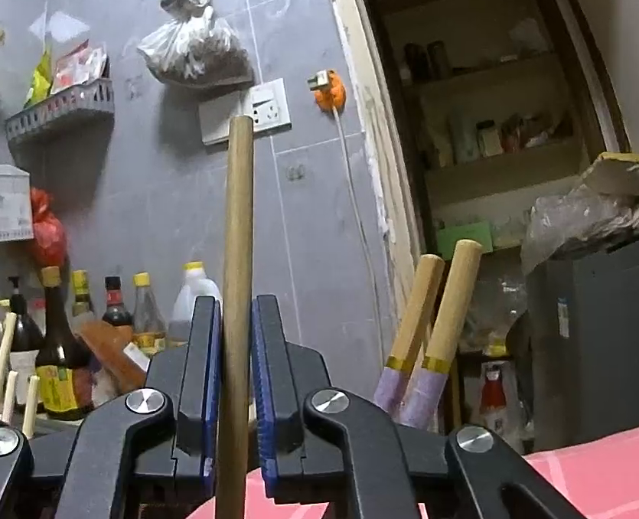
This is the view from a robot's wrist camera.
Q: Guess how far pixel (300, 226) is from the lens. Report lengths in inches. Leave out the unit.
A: 31.1
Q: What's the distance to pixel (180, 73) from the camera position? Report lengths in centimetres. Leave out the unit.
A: 75.4
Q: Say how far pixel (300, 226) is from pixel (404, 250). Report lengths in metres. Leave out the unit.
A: 0.179
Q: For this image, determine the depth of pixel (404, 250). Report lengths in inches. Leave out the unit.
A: 29.6
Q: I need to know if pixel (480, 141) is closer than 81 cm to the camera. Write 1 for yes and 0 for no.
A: 0
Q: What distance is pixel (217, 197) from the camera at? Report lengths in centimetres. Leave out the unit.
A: 83.1
